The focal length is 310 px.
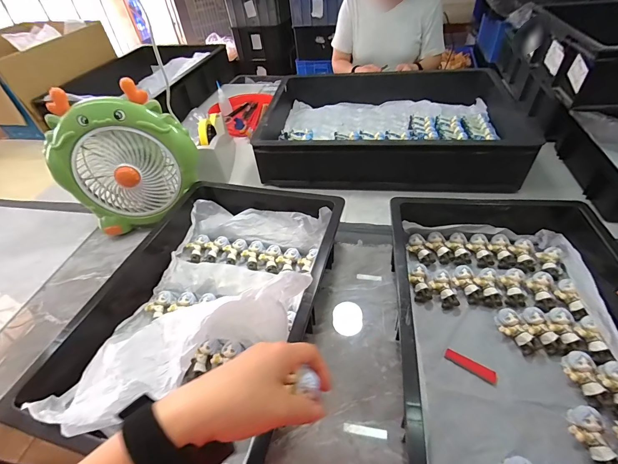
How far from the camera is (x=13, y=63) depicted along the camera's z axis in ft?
2.948

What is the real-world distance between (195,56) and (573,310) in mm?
1331

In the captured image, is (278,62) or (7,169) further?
(278,62)

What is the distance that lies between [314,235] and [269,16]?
6.502 ft

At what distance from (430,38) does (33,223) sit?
4.181 ft

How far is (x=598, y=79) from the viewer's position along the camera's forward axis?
551 mm

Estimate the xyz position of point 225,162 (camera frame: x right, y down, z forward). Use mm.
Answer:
(-211, -175, 786)

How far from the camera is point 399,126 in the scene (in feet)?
2.687

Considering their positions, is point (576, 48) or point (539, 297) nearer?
point (539, 297)

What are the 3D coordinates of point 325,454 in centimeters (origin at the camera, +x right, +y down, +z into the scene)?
(1.9, 26.2, 36.7)

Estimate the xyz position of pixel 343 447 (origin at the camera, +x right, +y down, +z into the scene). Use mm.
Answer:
(42, 258, 373)

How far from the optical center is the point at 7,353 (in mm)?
486

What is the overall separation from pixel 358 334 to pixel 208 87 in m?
1.029

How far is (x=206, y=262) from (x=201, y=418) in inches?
14.99

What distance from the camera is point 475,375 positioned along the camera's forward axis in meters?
0.404

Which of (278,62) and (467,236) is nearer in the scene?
(467,236)

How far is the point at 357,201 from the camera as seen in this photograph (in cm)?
68.0

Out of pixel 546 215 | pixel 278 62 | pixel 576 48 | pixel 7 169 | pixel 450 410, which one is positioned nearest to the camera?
pixel 450 410

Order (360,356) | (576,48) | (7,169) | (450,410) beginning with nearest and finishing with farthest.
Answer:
(450,410) < (360,356) < (576,48) < (7,169)

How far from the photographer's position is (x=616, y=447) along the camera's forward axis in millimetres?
328

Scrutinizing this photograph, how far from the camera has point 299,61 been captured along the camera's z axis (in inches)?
81.36

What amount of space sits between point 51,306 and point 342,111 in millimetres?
812

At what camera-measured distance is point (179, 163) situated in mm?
601
